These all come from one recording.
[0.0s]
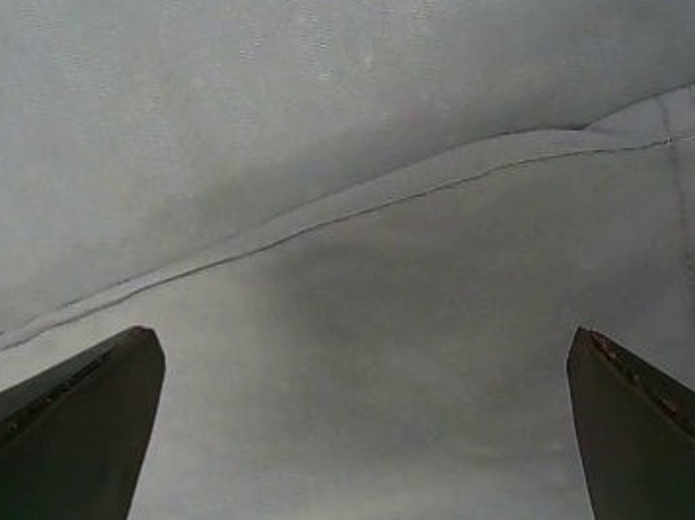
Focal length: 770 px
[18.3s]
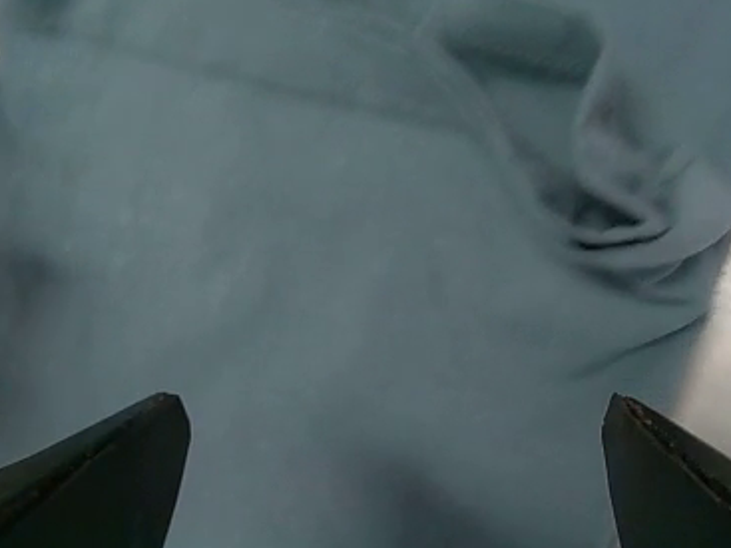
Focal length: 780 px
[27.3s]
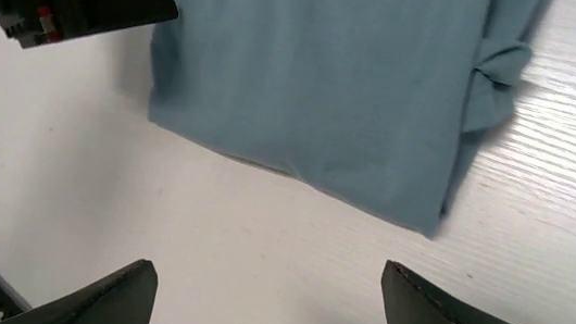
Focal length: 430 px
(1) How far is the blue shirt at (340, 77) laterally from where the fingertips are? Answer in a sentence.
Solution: In the left-right direction, the blue shirt at (340, 77) is displaced from the claw by 0.041 m to the right.
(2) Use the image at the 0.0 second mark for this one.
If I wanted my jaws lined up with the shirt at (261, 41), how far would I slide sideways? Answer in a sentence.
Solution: The TCP must translate sideways to align with the shirt at (261, 41), by 0.025 m to the left.
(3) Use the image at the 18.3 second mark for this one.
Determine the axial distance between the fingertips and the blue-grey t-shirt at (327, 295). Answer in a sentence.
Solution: Along the tool axis, the blue-grey t-shirt at (327, 295) sits beyond the tool tip by 0.087 m.
